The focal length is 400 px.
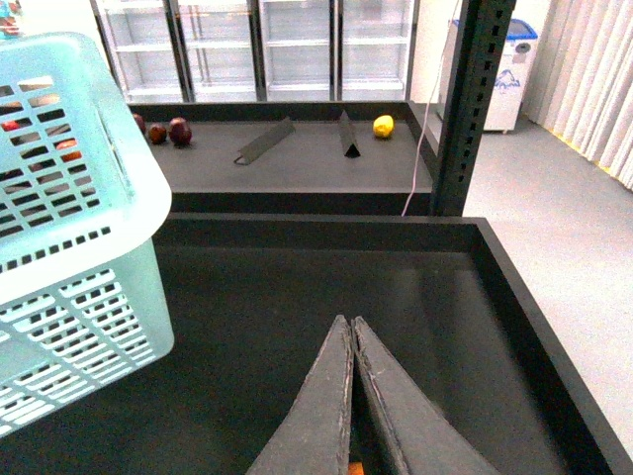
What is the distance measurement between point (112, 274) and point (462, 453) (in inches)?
8.24

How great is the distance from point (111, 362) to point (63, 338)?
63 millimetres

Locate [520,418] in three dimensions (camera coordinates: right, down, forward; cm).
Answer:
(26.0, 22.4, 49.7)

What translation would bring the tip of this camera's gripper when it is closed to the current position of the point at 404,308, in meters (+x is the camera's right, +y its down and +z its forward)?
(0.140, 0.090, 0.569)

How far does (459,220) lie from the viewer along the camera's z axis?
773 millimetres

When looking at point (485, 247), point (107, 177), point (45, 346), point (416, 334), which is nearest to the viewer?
point (45, 346)

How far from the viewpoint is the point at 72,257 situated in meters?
0.18

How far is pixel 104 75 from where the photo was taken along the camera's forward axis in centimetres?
29.5

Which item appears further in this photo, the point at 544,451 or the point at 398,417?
the point at 544,451

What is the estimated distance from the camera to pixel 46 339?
23.7 cm

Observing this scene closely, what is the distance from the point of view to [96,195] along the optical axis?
1.393ft

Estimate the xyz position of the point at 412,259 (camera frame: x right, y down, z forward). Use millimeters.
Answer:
(189, 34, 776)

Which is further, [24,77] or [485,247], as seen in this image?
[485,247]

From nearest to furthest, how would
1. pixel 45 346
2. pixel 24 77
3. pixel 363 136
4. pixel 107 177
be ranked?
pixel 45 346
pixel 24 77
pixel 107 177
pixel 363 136

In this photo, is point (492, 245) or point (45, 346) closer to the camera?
point (45, 346)

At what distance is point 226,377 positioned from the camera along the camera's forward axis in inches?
21.71

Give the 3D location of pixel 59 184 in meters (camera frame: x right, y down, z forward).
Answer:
(-0.262, -0.059, 0.398)

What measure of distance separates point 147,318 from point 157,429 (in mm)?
291

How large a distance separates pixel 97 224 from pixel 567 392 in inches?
22.51

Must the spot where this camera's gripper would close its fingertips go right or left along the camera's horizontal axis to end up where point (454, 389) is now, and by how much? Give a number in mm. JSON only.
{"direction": "right", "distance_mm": 180}

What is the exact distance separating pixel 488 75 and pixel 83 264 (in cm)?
64.8

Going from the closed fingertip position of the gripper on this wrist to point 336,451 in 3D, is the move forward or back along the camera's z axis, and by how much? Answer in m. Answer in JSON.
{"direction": "back", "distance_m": 0.040}

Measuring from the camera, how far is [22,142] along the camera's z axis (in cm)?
38.3

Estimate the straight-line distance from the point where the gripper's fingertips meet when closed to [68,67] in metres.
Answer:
0.39

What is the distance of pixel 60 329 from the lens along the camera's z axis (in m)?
0.23

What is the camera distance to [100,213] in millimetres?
438

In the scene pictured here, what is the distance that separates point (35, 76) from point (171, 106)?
47.95 inches
